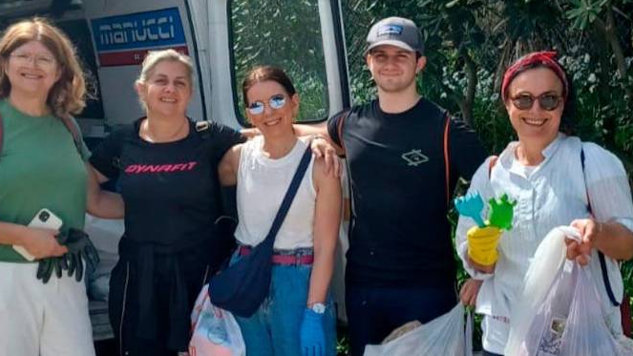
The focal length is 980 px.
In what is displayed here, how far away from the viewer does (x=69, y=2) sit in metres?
6.70

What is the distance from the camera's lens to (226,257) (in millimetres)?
3854

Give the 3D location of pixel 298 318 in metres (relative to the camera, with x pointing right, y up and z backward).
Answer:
(-0.07, -0.51, -3.57)

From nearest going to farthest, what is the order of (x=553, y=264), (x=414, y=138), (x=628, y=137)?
1. (x=553, y=264)
2. (x=414, y=138)
3. (x=628, y=137)

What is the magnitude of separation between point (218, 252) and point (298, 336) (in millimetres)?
509

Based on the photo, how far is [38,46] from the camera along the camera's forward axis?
11.4 feet

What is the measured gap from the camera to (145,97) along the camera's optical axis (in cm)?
373

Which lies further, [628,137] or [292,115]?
[628,137]

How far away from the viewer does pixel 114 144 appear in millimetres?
3886

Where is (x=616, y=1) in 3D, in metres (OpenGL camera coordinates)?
(1.77, 1.04, -5.76)

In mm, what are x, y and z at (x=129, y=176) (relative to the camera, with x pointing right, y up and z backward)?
(-714, 7, -3718)

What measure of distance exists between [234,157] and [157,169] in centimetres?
31

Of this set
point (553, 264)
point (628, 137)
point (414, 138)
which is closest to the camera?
point (553, 264)

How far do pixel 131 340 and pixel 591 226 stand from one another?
1848mm

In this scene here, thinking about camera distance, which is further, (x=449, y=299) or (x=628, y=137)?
(x=628, y=137)

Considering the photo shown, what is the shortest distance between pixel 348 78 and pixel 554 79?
1399 millimetres

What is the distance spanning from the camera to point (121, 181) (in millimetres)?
3749

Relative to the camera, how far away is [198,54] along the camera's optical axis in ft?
16.3

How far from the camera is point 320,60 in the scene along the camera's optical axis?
14.5ft

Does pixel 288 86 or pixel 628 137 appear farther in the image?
pixel 628 137

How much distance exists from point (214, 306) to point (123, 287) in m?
0.40

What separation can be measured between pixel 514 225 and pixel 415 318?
69 centimetres

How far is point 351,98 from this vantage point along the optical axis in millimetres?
4378
